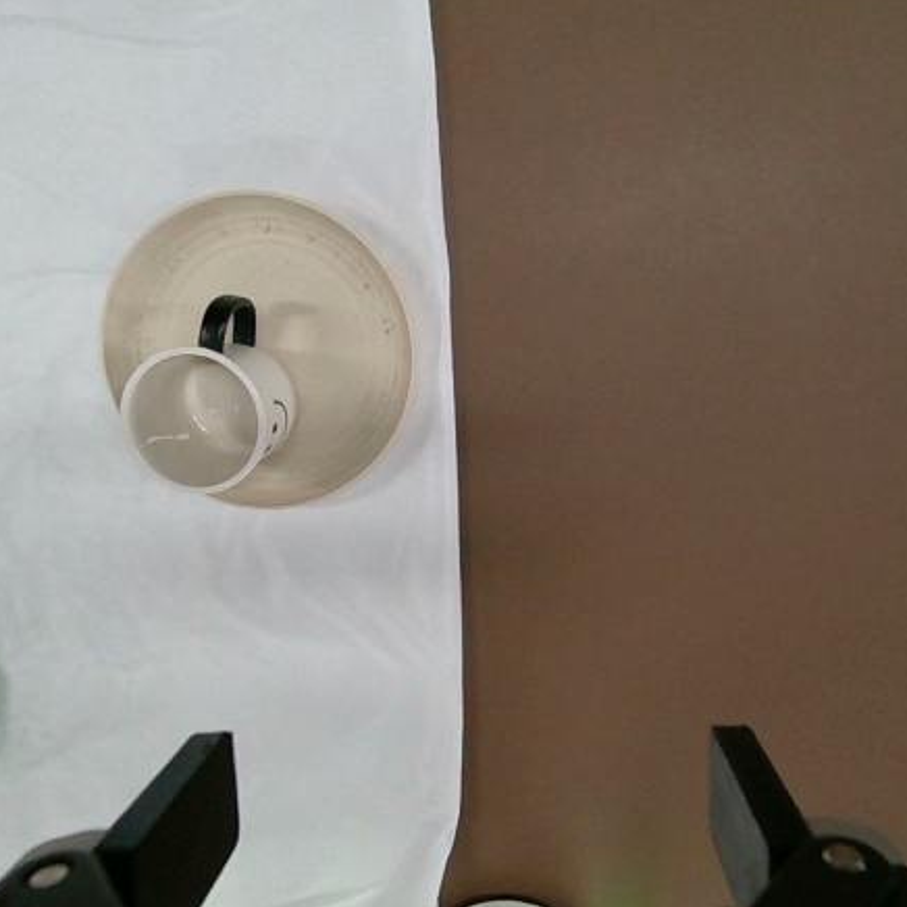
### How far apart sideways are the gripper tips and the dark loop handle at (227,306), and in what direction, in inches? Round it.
left: 7

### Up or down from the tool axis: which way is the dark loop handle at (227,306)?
up

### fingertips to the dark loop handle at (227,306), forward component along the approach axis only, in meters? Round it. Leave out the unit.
0.38

